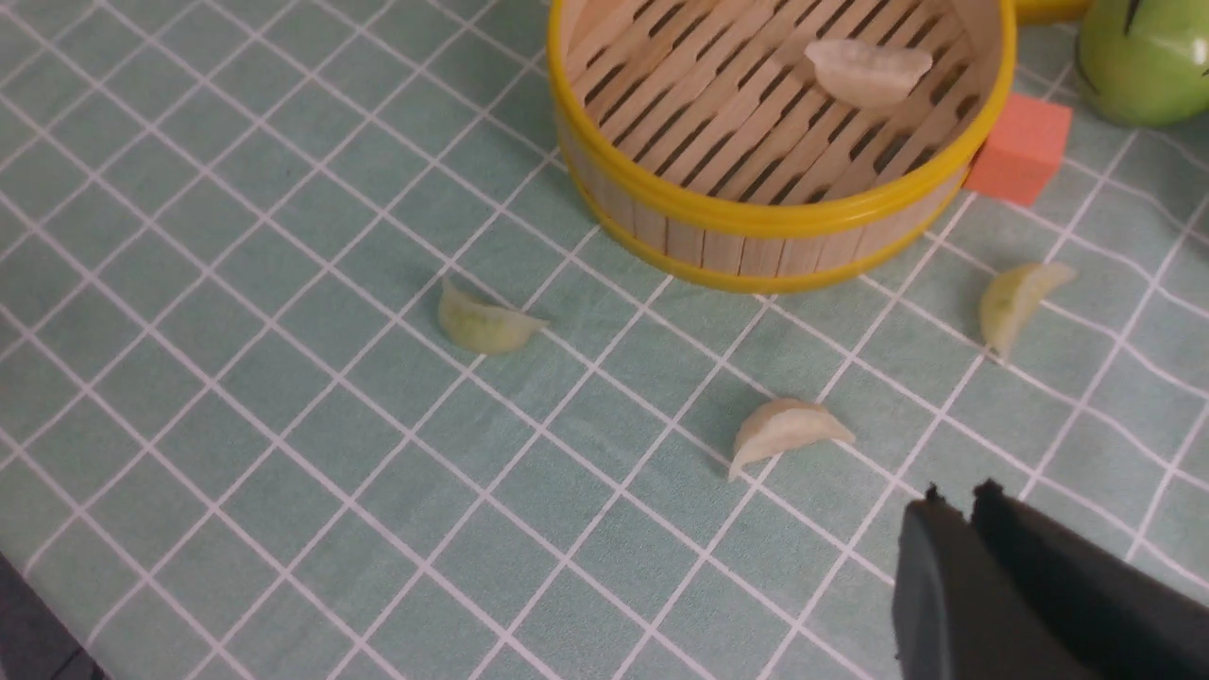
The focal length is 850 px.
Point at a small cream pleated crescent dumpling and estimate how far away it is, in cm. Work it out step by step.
Position in the image: (866, 74)
Opposite edges: (815, 68), (918, 82)
Span in the image = √((918 - 815)² + (82 - 68)²) = 104 px
Real span ≈ 5.0 cm
Depth = focal length × real span / span in the image = 850 × 5.0 / 104 = 40.9 cm
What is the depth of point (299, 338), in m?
0.432
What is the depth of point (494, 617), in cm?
37.6
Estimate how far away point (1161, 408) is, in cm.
39.8
